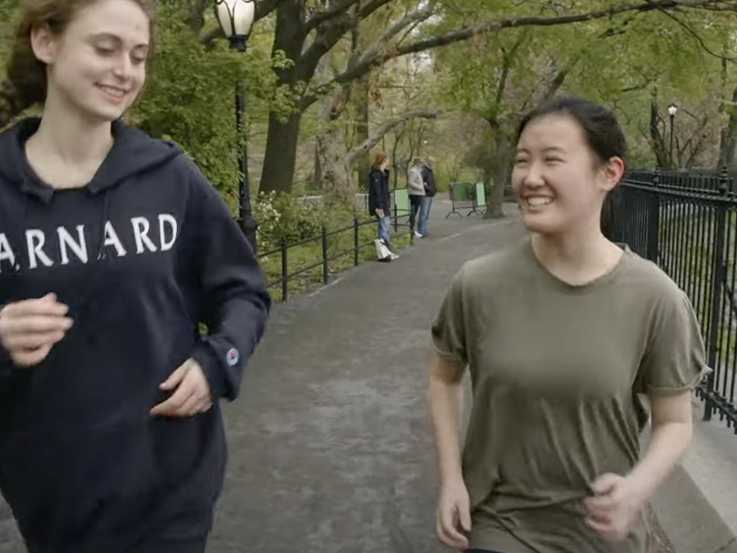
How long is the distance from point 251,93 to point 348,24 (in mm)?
6342

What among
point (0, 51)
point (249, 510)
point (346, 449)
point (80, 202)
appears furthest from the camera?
point (0, 51)

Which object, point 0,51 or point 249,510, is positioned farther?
point 0,51

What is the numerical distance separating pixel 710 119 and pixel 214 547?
4110cm

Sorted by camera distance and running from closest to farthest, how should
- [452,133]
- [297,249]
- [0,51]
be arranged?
[0,51]
[297,249]
[452,133]

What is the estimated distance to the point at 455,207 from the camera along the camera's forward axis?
1392 inches

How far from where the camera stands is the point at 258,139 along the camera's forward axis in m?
40.7

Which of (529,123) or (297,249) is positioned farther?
(297,249)

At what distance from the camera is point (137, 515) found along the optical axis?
6.30 ft

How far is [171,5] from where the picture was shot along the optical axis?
10056mm

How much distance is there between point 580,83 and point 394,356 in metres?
21.1

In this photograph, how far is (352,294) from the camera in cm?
1200

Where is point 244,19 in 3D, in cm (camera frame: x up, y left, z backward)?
(297, 143, -1014)

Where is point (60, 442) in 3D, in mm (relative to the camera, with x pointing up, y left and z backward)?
(-356, 659, -1856)

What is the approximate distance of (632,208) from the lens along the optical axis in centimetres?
986

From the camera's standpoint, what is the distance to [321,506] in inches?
189

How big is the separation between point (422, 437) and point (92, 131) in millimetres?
4396

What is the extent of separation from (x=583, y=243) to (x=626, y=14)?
59.9 feet

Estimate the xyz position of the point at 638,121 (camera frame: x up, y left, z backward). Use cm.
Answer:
(748, -1307, -4193)

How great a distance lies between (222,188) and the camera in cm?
1049

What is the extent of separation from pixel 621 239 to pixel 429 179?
11.6 meters

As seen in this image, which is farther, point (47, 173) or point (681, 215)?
point (681, 215)

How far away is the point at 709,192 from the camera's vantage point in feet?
19.2
